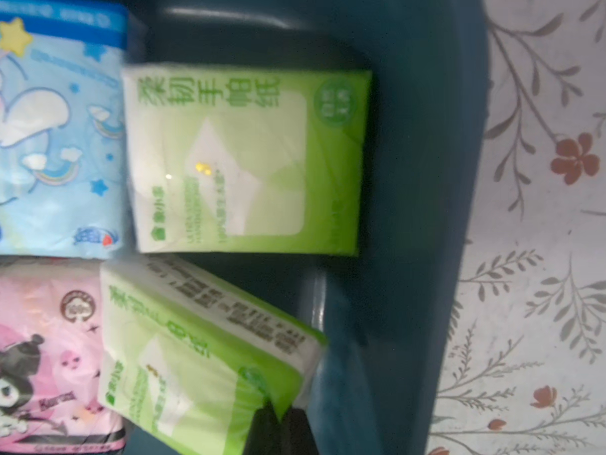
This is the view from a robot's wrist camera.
1. To drag the light blue pack @ 30,52 across to the pink pack @ 30,303, does it go up or down in the image?
down
2. If the robot picked up the green-and-white pack @ 245,142, would it need to carry it left or right to reach the pink pack @ 30,303?
left
3. Across the image, toward the green-and-white pack @ 245,142, which way does the light blue pack @ 30,52 need to go? Left or right?
right
4. With the light blue pack @ 30,52 as the fixed target, is the green-and-white pack @ 245,142 moved down or up in the image?
up
